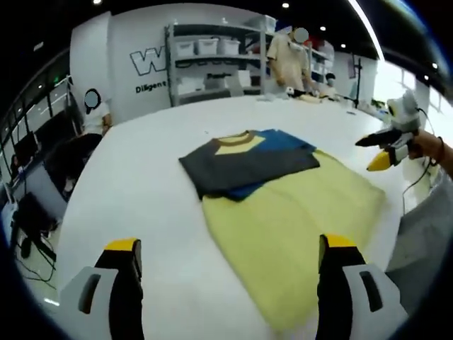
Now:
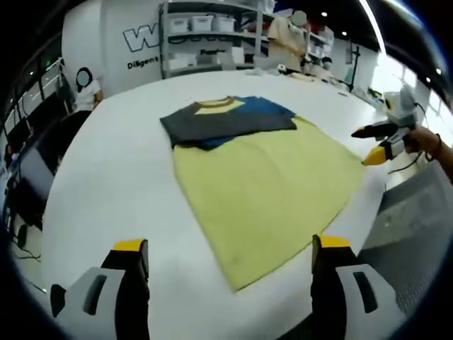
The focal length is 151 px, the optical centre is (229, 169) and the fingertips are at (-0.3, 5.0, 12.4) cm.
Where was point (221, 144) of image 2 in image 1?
[250, 193]
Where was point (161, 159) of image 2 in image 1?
[189, 212]
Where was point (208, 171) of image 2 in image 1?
[242, 227]
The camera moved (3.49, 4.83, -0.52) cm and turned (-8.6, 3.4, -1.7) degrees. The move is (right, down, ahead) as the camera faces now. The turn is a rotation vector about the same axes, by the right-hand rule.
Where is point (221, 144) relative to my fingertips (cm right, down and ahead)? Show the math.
Match in image 1: (250, 193)
Lens distortion: small
Without the rotation = (250, 193) rotated by (8.6, -3.4, 1.7) degrees = (240, 171)
Parallax in y = 171 - 144 = 27 px
Pixels from centre = 171 - 169 = 2 px
Depth = (focal length * move down - pixels from centre * move ahead) / parallax = (151 * 4.83 - 2 * (-0.52)) / 27 = (729.33 - (-1.04)) / 27 = 730.37 / 27 = 27.1 cm
Right of the camera = (x - centre x) * depth / focal length = (221 - 229) * 27.1 / 151 = -1.4 cm
Down from the camera = (y - centre y) * depth / focal length = (144 - 169) * 27.1 / 151 = -4.5 cm
Offset = (right, down, depth) - fingertips = (-1.4, -4.5, 27.1) - (-0.3, 5.0, 12.4) = (-1.1, -9.5, 14.7) cm
Between the fingers? no
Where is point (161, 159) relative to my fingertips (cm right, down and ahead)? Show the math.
Match in image 1: (189, 212)
Lens distortion: too large to triangulate
Depth by eye ~ 24.0 cm
Right of the camera ~ -11.8 cm
Down from the camera ~ -1.8 cm
Offset = (right, down, depth) - fingertips = (-11.8, -1.8, 24.0) - (-0.3, 5.0, 12.4) = (-11.5, -6.8, 11.6) cm
Between the fingers? no
